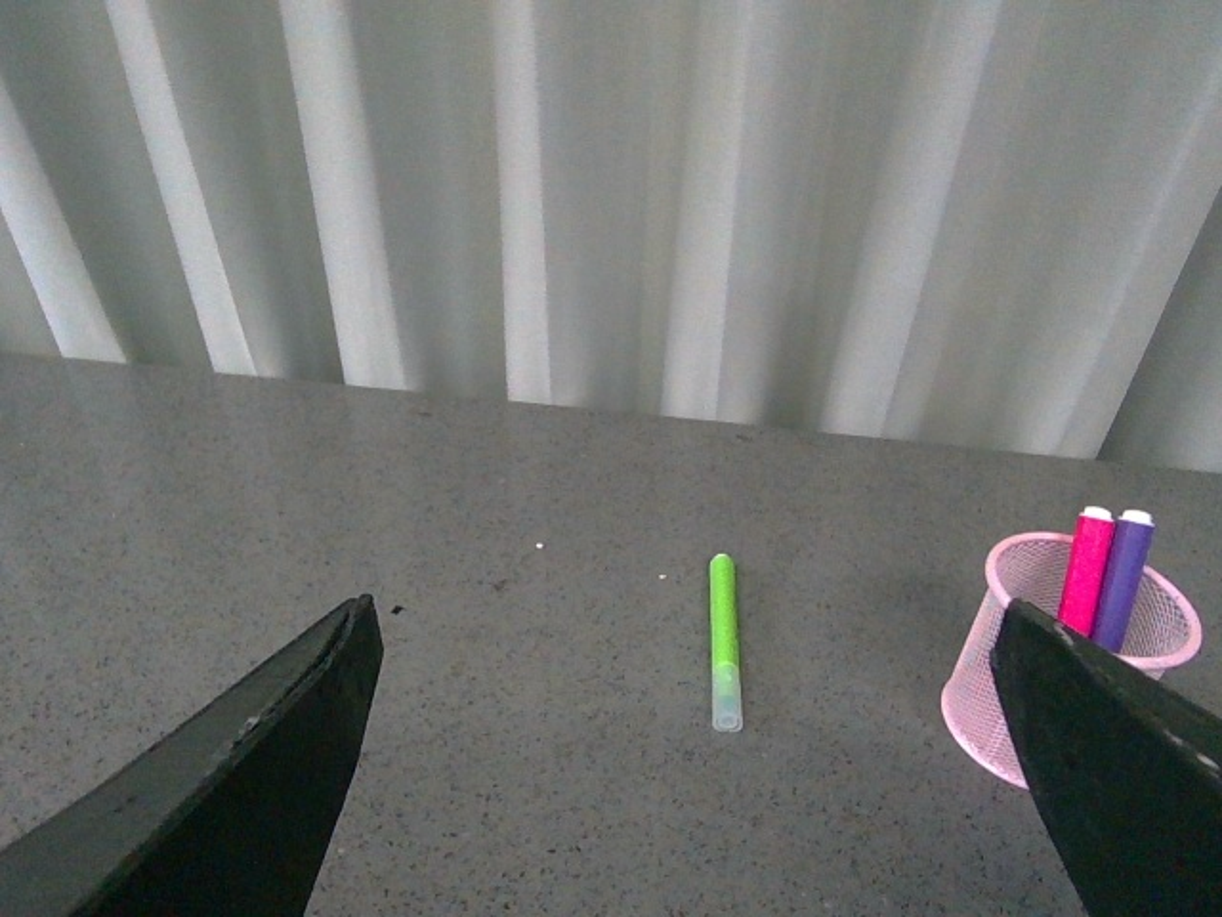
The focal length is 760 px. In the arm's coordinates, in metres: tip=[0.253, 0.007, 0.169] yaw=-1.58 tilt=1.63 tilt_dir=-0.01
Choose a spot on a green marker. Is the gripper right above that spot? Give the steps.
Green marker: pixel (722, 610)
Going straight down, the gripper lands: below the picture
Error right in the picture ≈ 0.065 m
Error up in the picture ≈ 0.292 m
Picture right, in the arm's axes = (cos(yaw), sin(yaw)) = (cos(-1.58), sin(-1.58)) = (-0.009, -1.000)
Picture up, in the arm's axes = (-sin(yaw), cos(yaw)) = (1.000, -0.009)
Move = error right × picture right + error up × picture up = 0.065 × (-0.009, -1.000) + 0.292 × (1.000, -0.009) = (0.291, -0.068) m
Target = tip + move = (0.253, 0.007) + (0.291, -0.068) = (0.544, -0.061) m
Length of the move = √(0.291² + (-0.068)²) = 0.299 m
Lined up (within 0.02 m)? 0.299 ≥ 0.02, so no
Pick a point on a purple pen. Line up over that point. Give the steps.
Purple pen: pixel (1135, 526)
Going straight down, the gripper lands: below the picture
Error right in the picture ≈ 0.239 m
Error up in the picture ≈ 0.221 m
Picture right, in the arm's axes = (cos(yaw), sin(yaw)) = (cos(-1.58), sin(-1.58)) = (-0.009, -1.000)
Picture up, in the arm's axes = (-sin(yaw), cos(yaw)) = (1.000, -0.009)
Move = error right × picture right + error up × picture up = 0.239 × (-0.009, -1.000) + 0.221 × (1.000, -0.009) = (0.219, -0.241) m
Target = tip + move = (0.253, 0.007) + (0.219, -0.241) = (0.472, -0.234) m
Length of the move = √(0.219² + (-0.241)²) = 0.326 m
Lined up before moving (within 0.02 m)? 0.326 ≥ 0.02, so no
